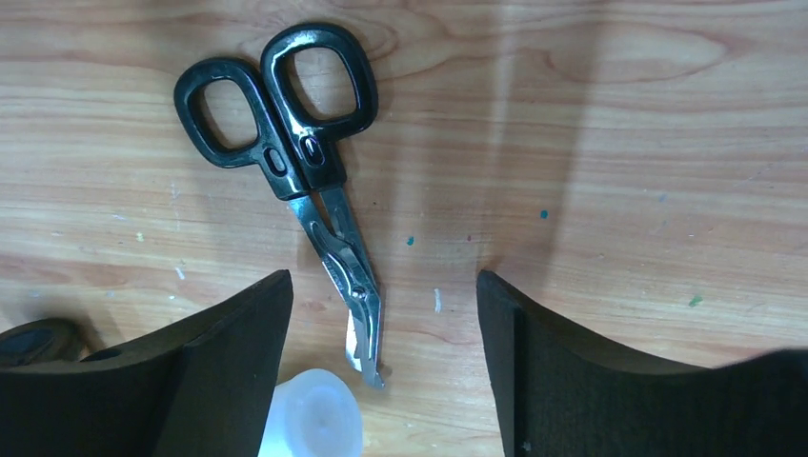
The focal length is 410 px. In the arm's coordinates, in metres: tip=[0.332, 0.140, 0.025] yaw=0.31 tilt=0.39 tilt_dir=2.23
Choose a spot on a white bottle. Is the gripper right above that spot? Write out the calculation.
White bottle: at (313, 428)
Spot straight below the gripper: (386, 270)
Error right in the image ~ -0.026 m
Error up in the image ~ -0.063 m
Image right, in the arm's axes = (cos(yaw), sin(yaw)) = (cos(0.31), sin(0.31)) = (0.952, 0.305)
Image up, in the arm's axes = (-sin(yaw), cos(yaw)) = (-0.305, 0.952)
Move = error right * image right + error up * image up = -0.026 * (0.952, 0.305) + (-0.063) * (-0.305, 0.952) = (-0.006, -0.068) m
Target = tip + move = (0.332, 0.140) + (-0.006, -0.068) = (0.326, 0.072) m
Distance to move = sqrt((-0.006)**2 + (-0.068)**2) = 0.068 m
Lined up (within 0.02 m)? 0.068 >= 0.02, so no
